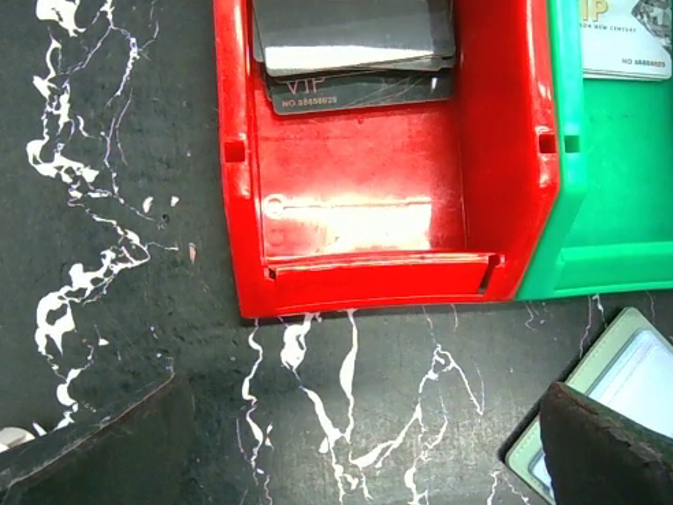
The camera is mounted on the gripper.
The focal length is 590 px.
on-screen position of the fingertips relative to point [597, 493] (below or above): above
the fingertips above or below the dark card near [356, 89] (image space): below
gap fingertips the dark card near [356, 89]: 6.9in
